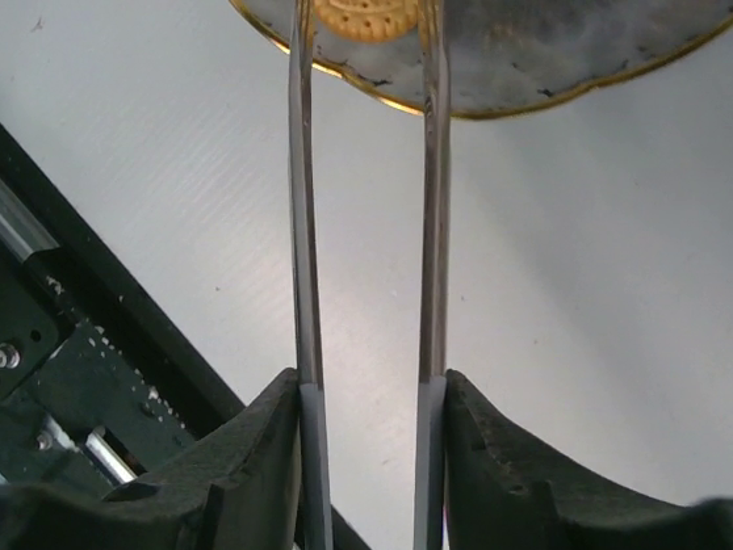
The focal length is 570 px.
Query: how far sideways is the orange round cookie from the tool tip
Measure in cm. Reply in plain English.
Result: Looks like 0.4 cm to the right.
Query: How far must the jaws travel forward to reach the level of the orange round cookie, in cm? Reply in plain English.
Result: About 13.7 cm along the axis.
